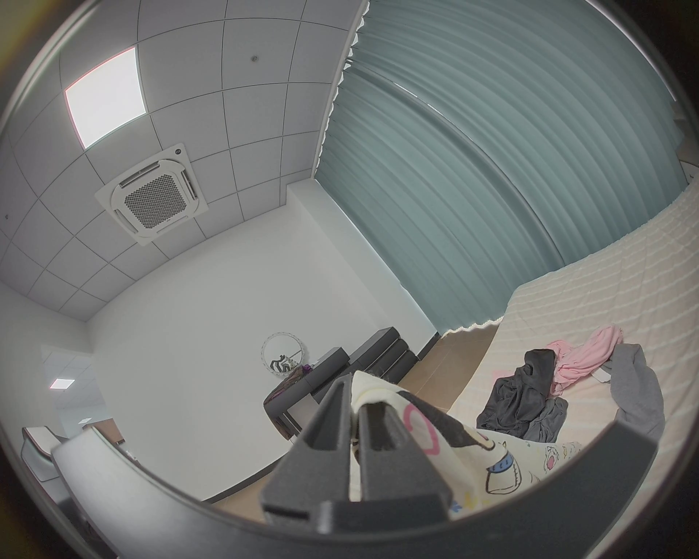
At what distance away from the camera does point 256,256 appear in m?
2.352

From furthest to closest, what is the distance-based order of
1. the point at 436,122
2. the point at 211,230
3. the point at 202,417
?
the point at 211,230 → the point at 202,417 → the point at 436,122

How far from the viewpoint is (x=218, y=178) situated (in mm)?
1616

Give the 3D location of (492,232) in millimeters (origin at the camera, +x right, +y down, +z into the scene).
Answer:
(1122, -376, 1239)

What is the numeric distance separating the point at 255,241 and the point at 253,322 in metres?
1.107

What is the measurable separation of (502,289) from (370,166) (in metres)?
1.754

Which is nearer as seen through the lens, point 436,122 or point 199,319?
point 436,122

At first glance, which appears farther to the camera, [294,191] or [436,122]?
[294,191]

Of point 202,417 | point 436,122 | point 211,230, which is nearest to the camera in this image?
point 436,122

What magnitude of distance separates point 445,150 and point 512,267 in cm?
107.1

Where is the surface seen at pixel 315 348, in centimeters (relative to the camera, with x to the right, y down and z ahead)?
(-40.2, 82.2, 216.6)

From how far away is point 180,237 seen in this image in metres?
1.802

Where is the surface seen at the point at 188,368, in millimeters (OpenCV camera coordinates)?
(-1865, 1027, 1637)

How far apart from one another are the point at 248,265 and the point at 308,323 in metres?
1.092

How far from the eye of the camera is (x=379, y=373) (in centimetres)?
192.1

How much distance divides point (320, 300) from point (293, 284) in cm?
40.0

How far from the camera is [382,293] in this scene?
7.491 feet

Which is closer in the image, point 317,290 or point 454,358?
point 454,358

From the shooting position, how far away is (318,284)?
96.62 inches

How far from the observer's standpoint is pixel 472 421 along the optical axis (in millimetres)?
503

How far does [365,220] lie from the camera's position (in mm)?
2311

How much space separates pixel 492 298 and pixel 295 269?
2.285m

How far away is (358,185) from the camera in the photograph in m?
2.080
